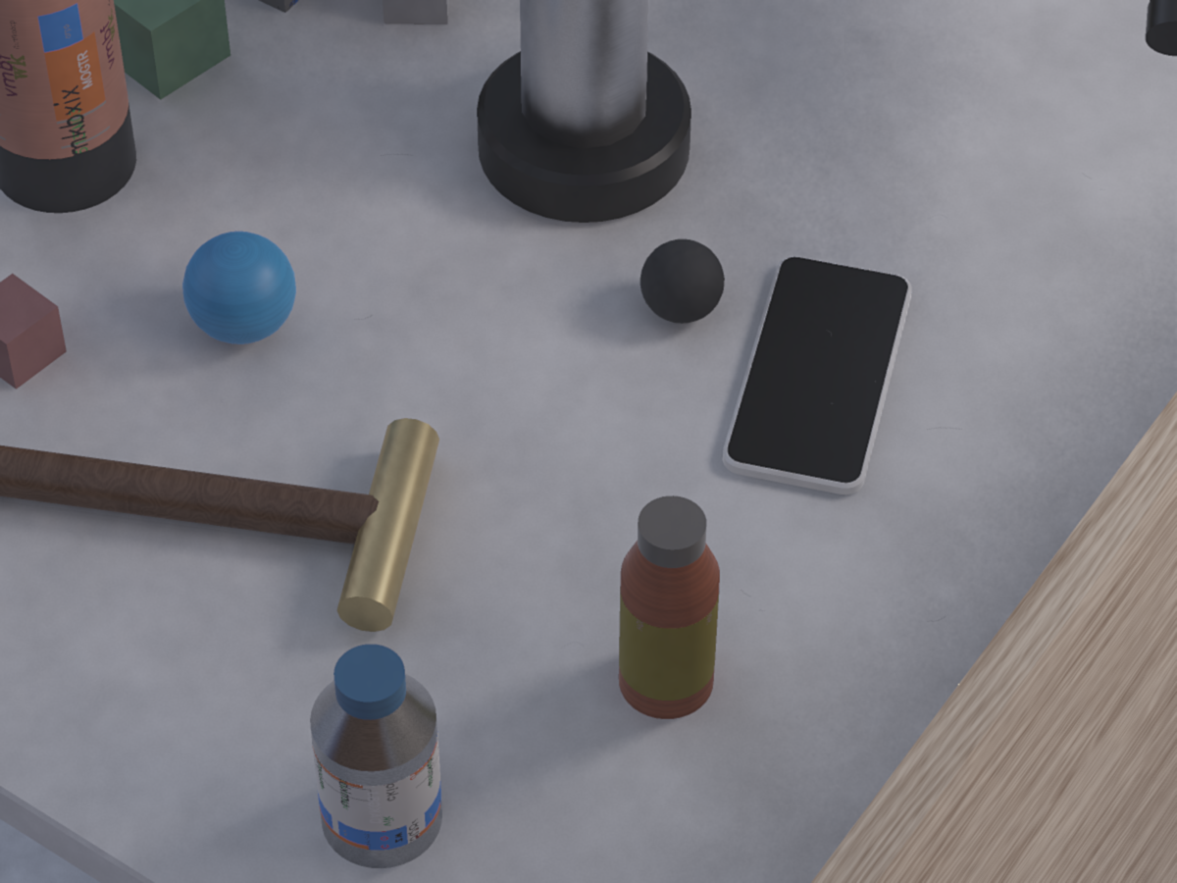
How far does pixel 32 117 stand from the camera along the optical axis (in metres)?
1.566

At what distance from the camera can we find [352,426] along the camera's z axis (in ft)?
5.006

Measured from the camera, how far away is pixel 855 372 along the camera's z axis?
1539mm

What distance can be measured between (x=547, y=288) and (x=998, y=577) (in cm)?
28.5

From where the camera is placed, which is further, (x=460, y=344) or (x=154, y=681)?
(x=460, y=344)

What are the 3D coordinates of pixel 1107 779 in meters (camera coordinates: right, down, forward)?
(0.246, 0.160, 1.461)

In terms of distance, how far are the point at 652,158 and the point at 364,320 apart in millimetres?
172

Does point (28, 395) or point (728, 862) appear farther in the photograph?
point (28, 395)

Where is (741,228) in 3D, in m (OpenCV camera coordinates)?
(0.080, -0.112, 1.614)

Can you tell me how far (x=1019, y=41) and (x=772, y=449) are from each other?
0.336 m

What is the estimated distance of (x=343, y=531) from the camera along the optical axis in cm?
146.1

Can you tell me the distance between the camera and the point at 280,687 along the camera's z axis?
142.4 centimetres

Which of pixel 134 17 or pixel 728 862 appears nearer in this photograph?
pixel 728 862

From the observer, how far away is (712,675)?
1.413 m

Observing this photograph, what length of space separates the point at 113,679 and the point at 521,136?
373 mm

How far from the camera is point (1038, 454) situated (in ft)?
4.973

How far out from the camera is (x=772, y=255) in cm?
160.2
